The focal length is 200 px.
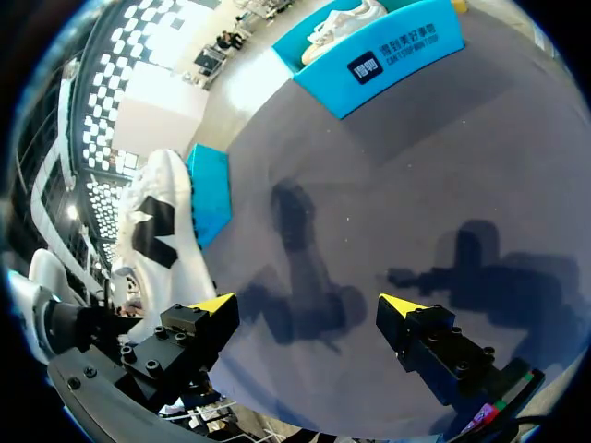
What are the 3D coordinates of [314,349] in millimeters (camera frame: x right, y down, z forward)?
(12, 234, 319)

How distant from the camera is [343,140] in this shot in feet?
1.117

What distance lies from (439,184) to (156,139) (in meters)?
6.299

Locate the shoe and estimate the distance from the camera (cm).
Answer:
(154, 231), 16.7 cm

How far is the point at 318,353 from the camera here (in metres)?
0.313

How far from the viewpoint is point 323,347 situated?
0.307m

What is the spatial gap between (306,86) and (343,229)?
25.3 centimetres

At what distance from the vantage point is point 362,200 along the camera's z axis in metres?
0.303

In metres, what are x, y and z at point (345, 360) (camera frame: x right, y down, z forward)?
(0.065, 0.232, 0.275)

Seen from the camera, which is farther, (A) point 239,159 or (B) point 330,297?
(A) point 239,159

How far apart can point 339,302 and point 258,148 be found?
1.551ft

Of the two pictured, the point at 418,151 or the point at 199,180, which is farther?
the point at 199,180

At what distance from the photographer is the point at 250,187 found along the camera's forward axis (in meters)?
0.519

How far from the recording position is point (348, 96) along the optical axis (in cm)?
29.8

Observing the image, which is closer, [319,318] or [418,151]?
[418,151]

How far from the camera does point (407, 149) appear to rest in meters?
0.259

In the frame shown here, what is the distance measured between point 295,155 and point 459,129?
0.338 metres

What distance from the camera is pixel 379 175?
287 mm
